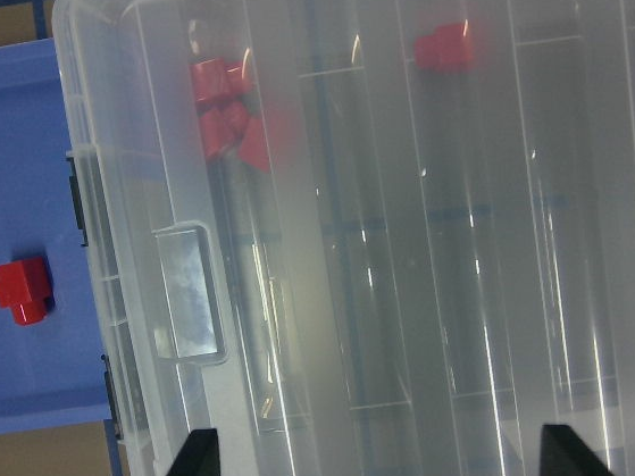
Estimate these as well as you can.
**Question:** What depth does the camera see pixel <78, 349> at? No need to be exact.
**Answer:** Approximately 50 cm.

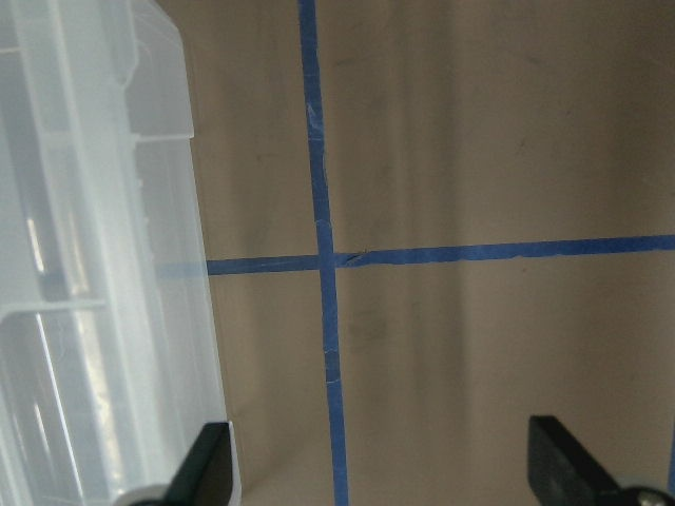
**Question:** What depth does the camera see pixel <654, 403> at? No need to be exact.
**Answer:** Approximately 33 cm.

